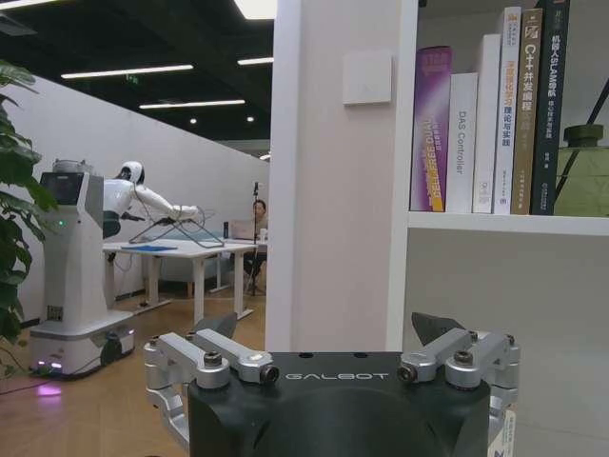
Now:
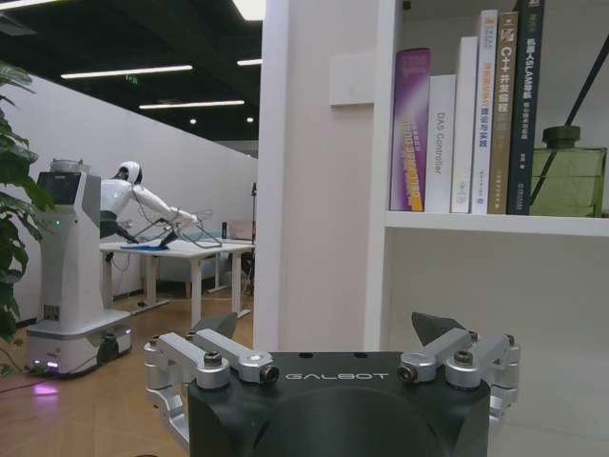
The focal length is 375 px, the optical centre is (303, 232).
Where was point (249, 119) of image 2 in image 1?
[250, 118]
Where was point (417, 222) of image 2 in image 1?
[438, 222]
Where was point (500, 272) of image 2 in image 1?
[516, 273]
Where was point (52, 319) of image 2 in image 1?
[56, 320]
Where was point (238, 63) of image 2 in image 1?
[238, 62]
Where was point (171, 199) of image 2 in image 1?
[174, 199]
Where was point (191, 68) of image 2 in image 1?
[192, 67]
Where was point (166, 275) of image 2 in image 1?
[169, 275]
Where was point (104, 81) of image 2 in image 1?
[104, 81]
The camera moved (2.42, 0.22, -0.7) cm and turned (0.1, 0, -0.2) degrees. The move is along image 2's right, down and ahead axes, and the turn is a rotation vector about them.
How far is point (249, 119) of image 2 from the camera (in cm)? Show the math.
Match in image 1: (250, 118)
Lens distortion: small
Corrected for the turn = (250, 118) rotated by (-0.1, 0, 0.2) degrees = (250, 119)
Shift in x = 250 - 249 = 1 px, too small to triangulate
Estimated depth ≈ 638.4 cm
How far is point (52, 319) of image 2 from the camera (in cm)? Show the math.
Match in image 1: (56, 320)
Lens distortion: small
Corrected for the turn = (56, 320) rotated by (-0.1, 0, 0.2) degrees = (56, 320)
Shift in x = 56 - 52 = 4 px, too small to triangulate
Estimated depth ≈ 230.5 cm
